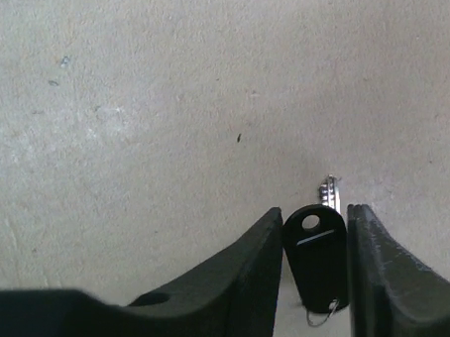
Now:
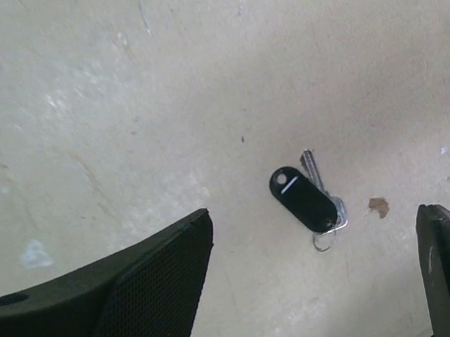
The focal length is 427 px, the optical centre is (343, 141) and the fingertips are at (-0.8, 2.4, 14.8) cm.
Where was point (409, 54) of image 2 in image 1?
out of view
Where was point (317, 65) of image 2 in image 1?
[379, 54]
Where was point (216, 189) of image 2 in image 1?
[176, 207]
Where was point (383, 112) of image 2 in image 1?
[449, 146]
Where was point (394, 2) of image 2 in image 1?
out of view
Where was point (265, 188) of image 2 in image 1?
[256, 221]
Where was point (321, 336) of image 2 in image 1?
out of view
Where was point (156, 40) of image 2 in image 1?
out of view
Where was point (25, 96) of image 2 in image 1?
out of view
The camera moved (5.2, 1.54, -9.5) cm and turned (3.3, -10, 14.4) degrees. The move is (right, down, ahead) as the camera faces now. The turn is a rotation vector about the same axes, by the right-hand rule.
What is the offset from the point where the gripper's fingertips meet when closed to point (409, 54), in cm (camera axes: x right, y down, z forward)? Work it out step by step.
Match in image 1: out of view, so can't triangulate
Depth ≈ 27.0 cm
Right of the camera = (x - centre x) × depth / focal length = (409 - 343) × 27.0 / 427 = 4.2 cm
Down from the camera = (y - centre y) × depth / focal length = (54 - 141) × 27.0 / 427 = -5.5 cm
From the fingertips = (right, down, depth) - fingertips = (4.2, -5.5, 27.0) - (-0.8, 2.4, 14.8) = (5.0, -7.9, 12.2) cm
Between the fingers? no
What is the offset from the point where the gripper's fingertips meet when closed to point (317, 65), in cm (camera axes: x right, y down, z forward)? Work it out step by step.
Match in image 1: (379, 54)
Lens distortion: small
Without the rotation = (379, 54) rotated by (-3.3, 10, -14.4) degrees = (434, 62)
Shift in x = 434 - 317 = 117 px
Pixels from centre = 434 - 343 = 91 px
Depth = (focal length × move right - pixels from centre × move ahead) / shift = (427 × 5.2 - 91 × (-9.5)) / 117 = (2220.4 - (-864.5)) / 117 = 3084.9 / 117 = 26.4 cm
Right of the camera = (x - centre x) × depth / focal length = (317 - 343) × 26.4 / 427 = -1.6 cm
Down from the camera = (y - centre y) × depth / focal length = (65 - 141) × 26.4 / 427 = -4.7 cm
From the fingertips = (right, down, depth) - fingertips = (-1.6, -4.7, 26.4) - (-0.8, 2.4, 14.8) = (-0.8, -7.1, 11.6) cm
Between the fingers? no
